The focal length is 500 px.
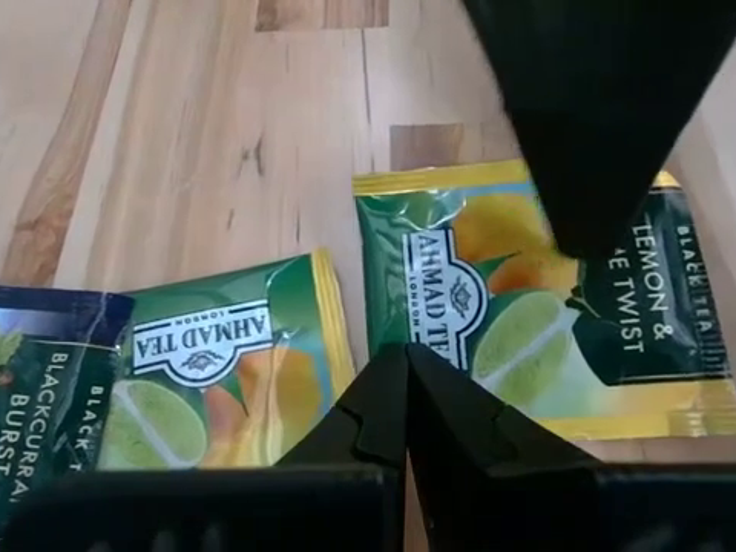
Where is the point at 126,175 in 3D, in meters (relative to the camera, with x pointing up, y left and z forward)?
(0.028, 0.067, 0.137)

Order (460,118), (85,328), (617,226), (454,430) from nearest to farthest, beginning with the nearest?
(454,430), (617,226), (85,328), (460,118)

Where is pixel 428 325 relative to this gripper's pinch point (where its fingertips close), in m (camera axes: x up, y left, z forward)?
(0.007, -0.004, 0.006)

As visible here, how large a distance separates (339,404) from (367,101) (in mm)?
97

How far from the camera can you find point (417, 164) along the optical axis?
5.25 inches

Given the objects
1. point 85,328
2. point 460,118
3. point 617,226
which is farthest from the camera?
point 460,118

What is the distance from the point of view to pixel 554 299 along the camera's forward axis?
11.6cm

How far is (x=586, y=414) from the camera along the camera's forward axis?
107mm

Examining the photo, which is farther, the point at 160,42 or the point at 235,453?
the point at 160,42

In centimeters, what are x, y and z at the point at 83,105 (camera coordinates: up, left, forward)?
(5.1, 8.5, 14.8)

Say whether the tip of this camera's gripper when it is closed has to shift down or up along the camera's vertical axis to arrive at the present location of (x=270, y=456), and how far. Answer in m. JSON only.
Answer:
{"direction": "down", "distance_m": 0.018}

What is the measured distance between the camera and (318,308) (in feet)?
0.380

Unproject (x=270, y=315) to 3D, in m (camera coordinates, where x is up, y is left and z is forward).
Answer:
(-0.009, 0.022, 0.115)

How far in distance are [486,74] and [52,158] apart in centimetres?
12.7

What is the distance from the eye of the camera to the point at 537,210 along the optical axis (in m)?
0.126

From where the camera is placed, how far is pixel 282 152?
0.137 meters

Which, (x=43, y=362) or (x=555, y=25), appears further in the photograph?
(x=43, y=362)

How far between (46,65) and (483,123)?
136 millimetres

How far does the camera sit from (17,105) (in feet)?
0.489

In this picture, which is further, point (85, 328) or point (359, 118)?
point (359, 118)

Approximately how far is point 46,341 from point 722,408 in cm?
15.0

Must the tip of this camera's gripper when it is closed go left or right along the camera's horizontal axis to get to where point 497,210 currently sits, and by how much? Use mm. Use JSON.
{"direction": "right", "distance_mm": 23}

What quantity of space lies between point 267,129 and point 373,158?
0.032 m

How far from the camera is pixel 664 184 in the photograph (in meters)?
0.127

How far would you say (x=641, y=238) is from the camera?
0.398ft

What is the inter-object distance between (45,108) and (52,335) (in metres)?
0.077

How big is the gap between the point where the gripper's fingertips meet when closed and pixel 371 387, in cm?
2.9
